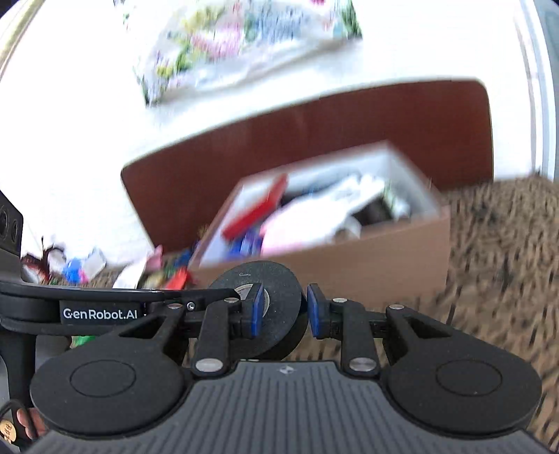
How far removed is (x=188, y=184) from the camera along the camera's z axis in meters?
0.548

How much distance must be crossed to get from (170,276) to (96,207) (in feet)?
1.230

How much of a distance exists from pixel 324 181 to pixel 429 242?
283 mm

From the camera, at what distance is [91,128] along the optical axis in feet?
1.657

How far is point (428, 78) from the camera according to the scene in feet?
1.289

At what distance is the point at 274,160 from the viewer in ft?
1.659

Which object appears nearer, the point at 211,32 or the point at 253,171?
the point at 211,32

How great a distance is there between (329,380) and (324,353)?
0.817 ft

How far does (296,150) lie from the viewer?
0.492 meters

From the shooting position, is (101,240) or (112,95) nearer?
(112,95)

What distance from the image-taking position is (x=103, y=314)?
8.8cm

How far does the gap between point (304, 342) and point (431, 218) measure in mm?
202

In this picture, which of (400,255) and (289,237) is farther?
(289,237)

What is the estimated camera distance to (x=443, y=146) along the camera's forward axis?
44.7 centimetres

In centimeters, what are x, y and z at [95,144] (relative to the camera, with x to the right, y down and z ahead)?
(-50.3, -22.0, 52.5)

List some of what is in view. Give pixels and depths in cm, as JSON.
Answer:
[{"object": "open cardboard box", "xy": [384, 258], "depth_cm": 26.0}, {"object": "floral bag", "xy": [227, 45], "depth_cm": 38.5}]

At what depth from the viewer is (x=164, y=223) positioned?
1.980ft

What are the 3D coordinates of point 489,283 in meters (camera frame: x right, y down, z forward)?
(0.264, 0.073, 0.258)
